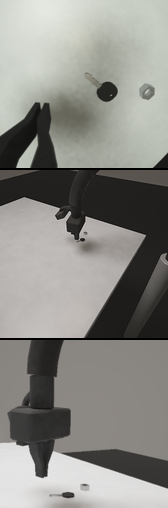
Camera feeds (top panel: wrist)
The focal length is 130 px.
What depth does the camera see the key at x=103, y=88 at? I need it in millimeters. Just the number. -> 162
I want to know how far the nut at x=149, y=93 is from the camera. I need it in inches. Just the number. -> 6.7
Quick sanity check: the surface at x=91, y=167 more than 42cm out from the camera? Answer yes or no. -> No
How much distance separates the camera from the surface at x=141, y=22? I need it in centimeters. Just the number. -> 13.6
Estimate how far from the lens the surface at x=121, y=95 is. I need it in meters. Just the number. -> 0.173
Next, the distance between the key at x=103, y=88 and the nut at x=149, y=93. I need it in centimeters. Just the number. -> 6.9
